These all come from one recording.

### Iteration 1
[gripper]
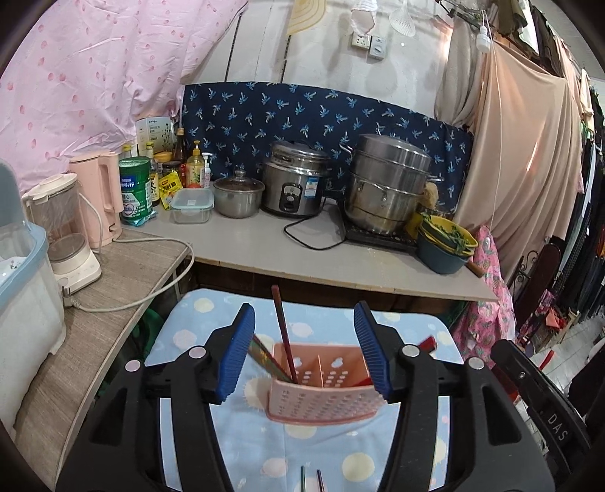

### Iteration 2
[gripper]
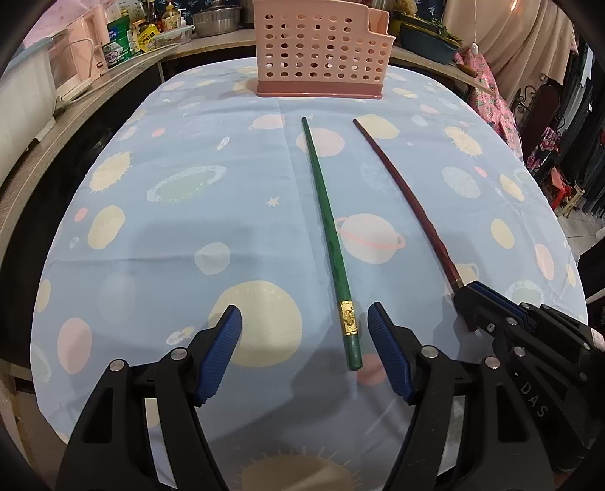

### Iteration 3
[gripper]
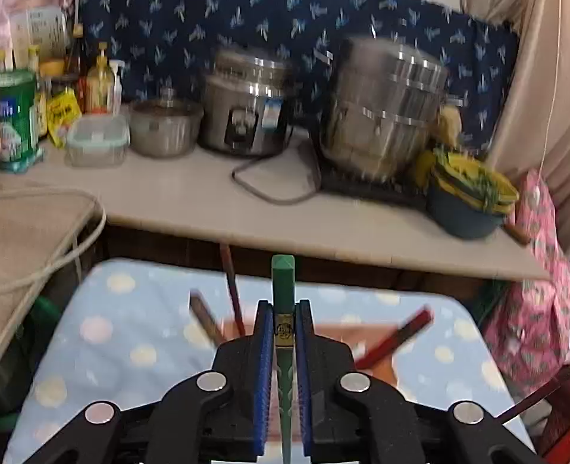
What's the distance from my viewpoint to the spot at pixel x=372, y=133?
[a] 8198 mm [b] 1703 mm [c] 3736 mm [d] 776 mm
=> d
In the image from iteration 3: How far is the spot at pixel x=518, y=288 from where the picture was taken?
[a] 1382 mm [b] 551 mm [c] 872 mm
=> c
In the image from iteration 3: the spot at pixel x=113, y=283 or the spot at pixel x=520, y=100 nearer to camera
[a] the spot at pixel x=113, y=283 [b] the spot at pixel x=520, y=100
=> a
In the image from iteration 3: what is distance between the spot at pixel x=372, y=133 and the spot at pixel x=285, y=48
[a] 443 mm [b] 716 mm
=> a
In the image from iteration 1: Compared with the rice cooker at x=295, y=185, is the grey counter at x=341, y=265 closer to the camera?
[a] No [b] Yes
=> b
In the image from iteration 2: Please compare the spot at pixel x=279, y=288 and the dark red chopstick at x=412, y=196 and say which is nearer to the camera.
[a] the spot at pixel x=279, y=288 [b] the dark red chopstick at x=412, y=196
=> a
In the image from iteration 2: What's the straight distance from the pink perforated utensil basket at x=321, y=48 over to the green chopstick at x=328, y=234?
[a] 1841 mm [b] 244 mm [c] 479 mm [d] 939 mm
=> b
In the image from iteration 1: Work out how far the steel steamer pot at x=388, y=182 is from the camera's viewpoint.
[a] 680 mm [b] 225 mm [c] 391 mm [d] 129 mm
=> a
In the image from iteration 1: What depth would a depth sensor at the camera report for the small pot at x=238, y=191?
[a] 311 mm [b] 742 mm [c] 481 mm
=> b
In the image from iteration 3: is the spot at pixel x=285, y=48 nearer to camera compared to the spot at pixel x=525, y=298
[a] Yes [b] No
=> b
